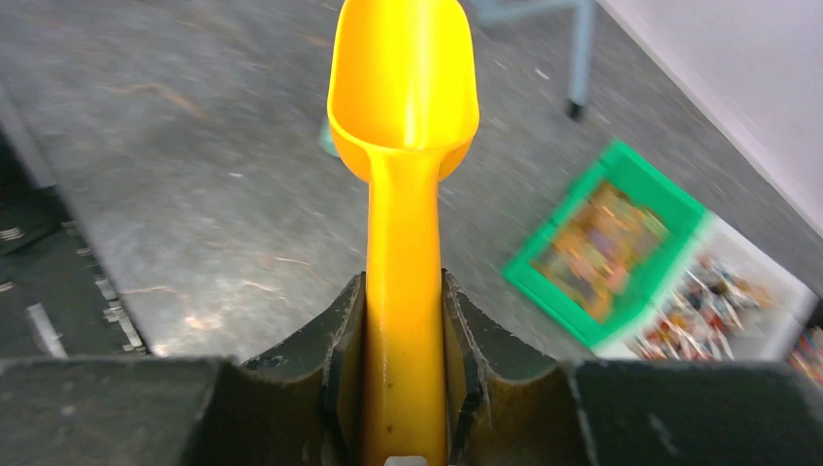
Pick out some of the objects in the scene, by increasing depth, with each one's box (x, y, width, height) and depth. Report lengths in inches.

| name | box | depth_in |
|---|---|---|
| teal plastic object | [504, 141, 204, 207] | 17.5 |
| teal plastic object | [318, 119, 22, 39] | 18.7 |

